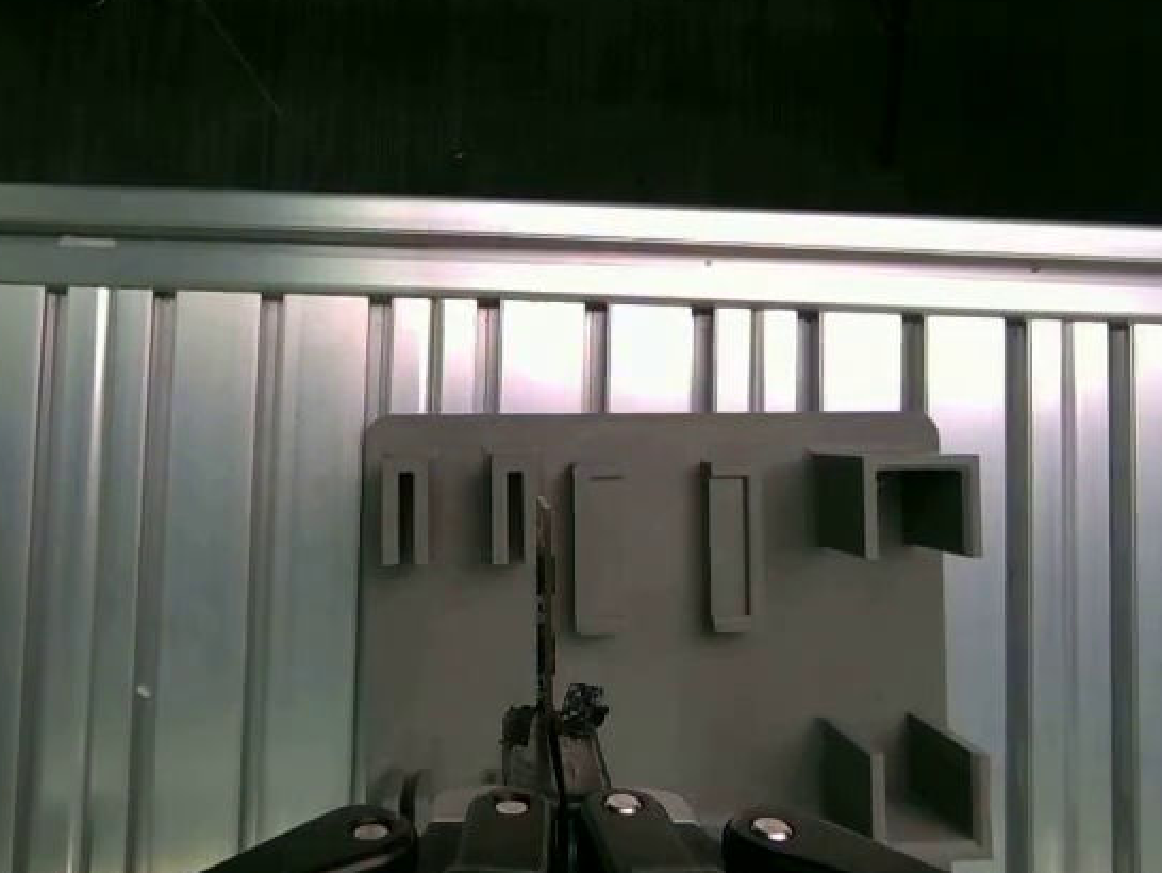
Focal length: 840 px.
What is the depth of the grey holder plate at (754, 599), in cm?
30.1
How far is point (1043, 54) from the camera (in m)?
1.167
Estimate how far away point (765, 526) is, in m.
0.301
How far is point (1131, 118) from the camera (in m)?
1.163
